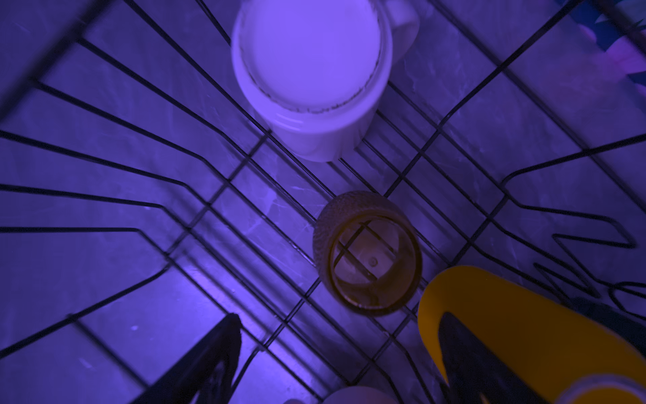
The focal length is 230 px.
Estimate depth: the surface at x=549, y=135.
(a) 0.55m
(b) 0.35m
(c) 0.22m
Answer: c
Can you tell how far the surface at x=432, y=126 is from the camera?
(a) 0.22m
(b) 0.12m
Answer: a
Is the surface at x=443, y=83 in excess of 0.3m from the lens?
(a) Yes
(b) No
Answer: b
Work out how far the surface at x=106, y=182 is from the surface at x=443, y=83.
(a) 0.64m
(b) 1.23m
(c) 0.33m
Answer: c
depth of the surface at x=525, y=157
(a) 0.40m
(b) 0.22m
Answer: b
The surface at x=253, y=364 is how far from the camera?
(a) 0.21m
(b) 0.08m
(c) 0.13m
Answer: a
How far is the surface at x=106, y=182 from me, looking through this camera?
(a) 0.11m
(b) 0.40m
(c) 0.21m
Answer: c
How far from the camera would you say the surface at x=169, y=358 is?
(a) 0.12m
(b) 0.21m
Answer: b
